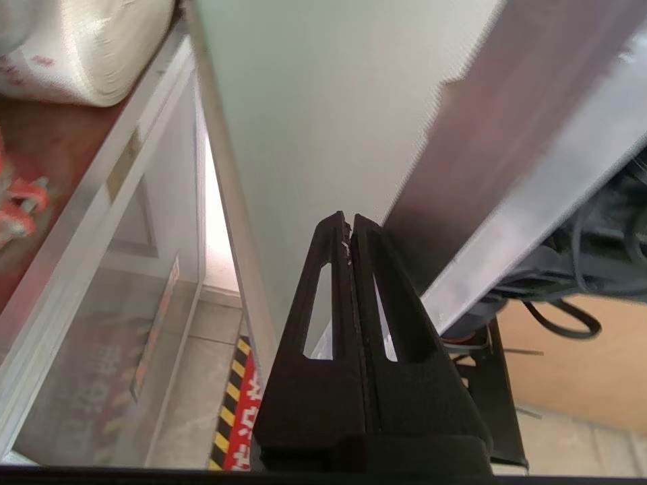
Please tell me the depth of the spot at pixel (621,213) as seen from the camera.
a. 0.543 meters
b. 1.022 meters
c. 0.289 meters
c. 0.289 meters
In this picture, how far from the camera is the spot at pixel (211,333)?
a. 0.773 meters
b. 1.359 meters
b. 1.359 meters
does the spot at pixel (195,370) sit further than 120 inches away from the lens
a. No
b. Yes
a. No
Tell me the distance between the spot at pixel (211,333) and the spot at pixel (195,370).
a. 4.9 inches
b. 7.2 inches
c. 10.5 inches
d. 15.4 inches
a. 4.9 inches
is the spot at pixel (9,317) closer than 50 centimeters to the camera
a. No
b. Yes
b. Yes
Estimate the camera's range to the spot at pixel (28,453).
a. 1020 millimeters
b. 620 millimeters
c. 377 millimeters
c. 377 millimeters
